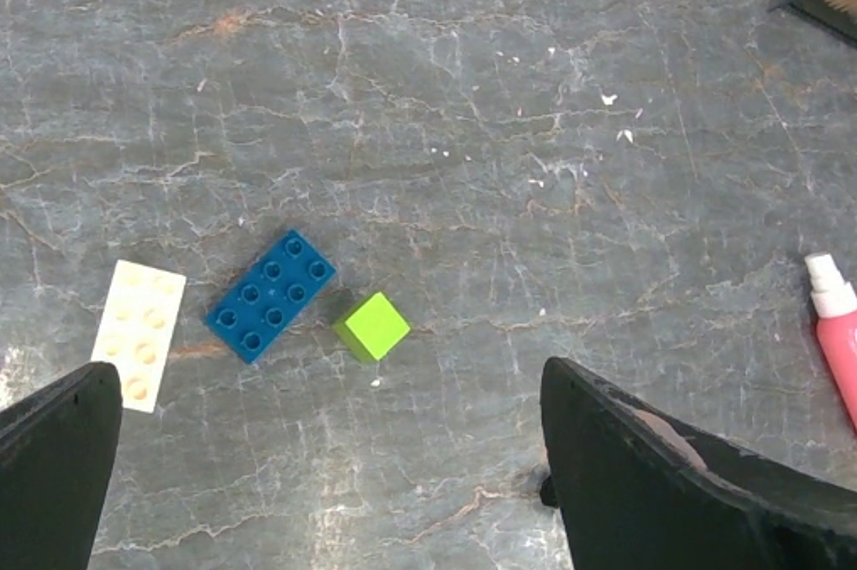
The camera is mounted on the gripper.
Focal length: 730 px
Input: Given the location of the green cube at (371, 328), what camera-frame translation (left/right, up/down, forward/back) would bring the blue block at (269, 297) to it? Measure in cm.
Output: 5.0 cm to the right / 1.5 cm down / 0.3 cm back
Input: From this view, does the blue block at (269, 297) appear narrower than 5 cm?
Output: yes
